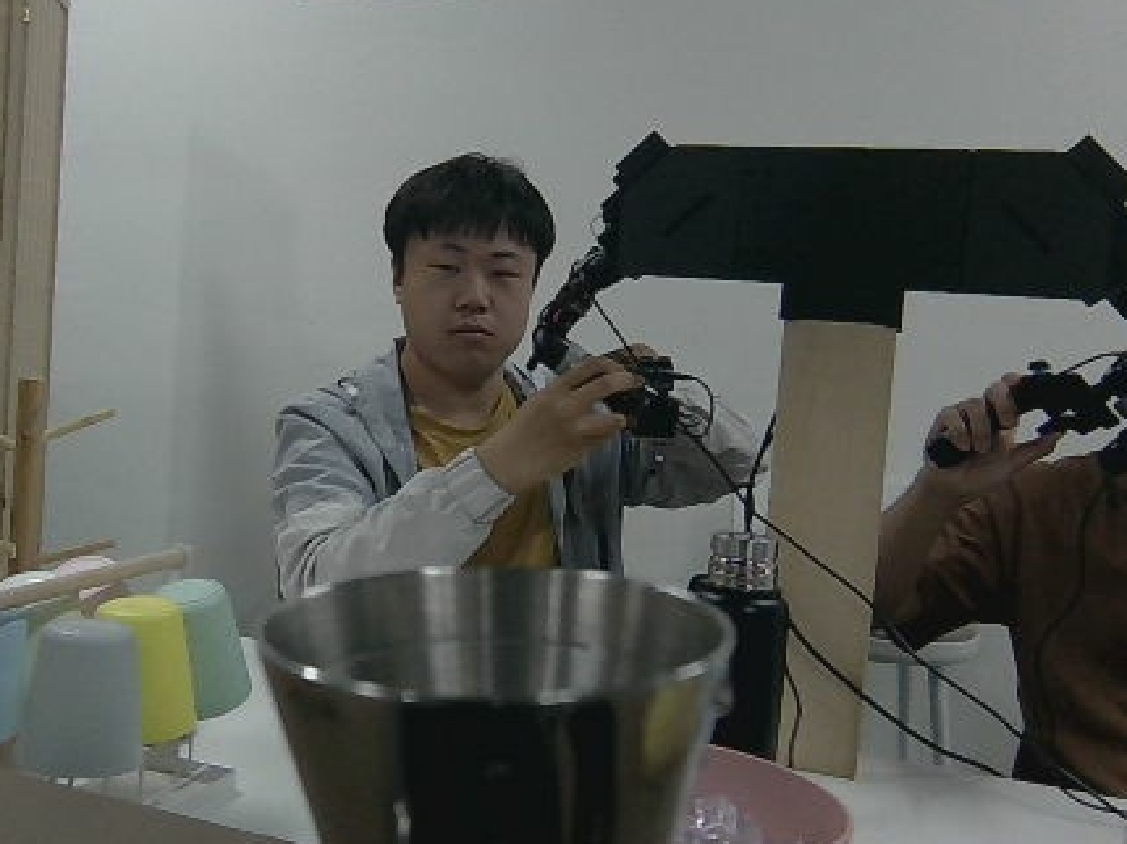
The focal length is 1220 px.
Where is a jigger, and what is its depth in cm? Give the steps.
Pixel: (494, 729)
Endpoints: (310, 803), (682, 803)
Size in pixels = 682 - 310 = 372 px
Real size ~ 4.7 cm
Distance from the camera = focal length * real size / size in pixels = 1220 * 4.7 / 372 = 15.4 cm
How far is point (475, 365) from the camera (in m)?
1.42
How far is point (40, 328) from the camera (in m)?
2.18
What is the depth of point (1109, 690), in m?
1.36
